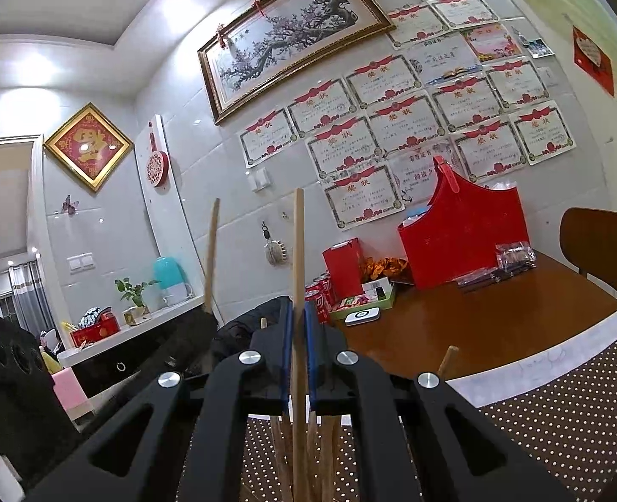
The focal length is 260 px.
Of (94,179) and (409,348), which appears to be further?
(94,179)

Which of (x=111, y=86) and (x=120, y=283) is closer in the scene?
(x=120, y=283)

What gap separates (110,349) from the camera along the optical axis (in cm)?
80.3

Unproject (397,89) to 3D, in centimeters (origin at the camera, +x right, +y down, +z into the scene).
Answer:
(34.4, -60.6, 81.1)

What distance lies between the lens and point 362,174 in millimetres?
945

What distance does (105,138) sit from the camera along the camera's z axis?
1222 millimetres

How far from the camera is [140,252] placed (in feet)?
4.498

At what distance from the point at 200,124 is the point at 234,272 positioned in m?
0.823

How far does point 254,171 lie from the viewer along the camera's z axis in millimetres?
1131

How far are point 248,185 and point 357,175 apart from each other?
20.00 inches

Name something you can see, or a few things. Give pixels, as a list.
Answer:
- wooden chair (599,242)

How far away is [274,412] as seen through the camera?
0.221 ft

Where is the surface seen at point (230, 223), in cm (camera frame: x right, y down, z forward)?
(-38.4, -13.4, 124.4)

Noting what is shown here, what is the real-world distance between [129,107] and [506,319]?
7.798ft

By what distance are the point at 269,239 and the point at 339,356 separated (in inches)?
43.69

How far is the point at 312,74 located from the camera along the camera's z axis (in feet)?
3.027

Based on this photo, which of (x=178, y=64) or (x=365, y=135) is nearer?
(x=365, y=135)

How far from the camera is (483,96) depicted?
2.227 feet
